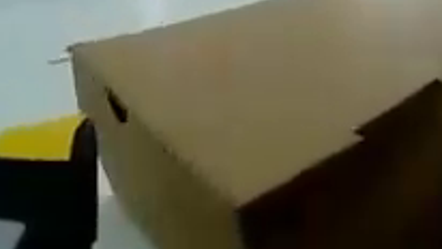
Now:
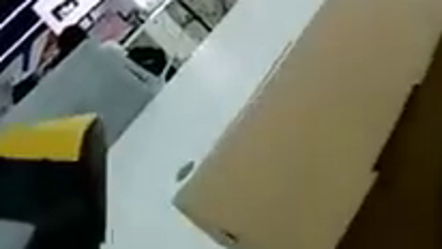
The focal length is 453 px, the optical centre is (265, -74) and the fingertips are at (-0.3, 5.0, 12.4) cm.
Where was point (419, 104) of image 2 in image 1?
[423, 104]
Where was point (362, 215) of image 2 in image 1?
[317, 172]
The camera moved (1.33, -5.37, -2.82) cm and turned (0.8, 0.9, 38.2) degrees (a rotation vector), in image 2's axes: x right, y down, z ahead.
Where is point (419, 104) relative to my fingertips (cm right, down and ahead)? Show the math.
Same point in image 1: (423, 104)
Lens distortion: too large to triangulate
Estimated depth ~ 15.7 cm
Right of the camera ~ 5.9 cm
Down from the camera ~ 6.8 cm
From the fingertips = (right, down, depth) - fingertips = (5.9, 6.8, 15.7) - (-0.3, 5.0, 12.4) = (6.2, 1.8, 3.3) cm
Between the fingers? no
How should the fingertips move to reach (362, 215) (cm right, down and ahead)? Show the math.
Same point in image 1: (317, 172)
Lens distortion: too large to triangulate
Estimated depth ~ 12.4 cm
Right of the camera ~ 3.1 cm
Down from the camera ~ 9.4 cm
From the fingertips = (right, down, depth) - fingertips = (3.1, 9.4, 12.4) - (-0.3, 5.0, 12.4) = (3.4, 4.4, 0.0) cm
Between the fingers? no
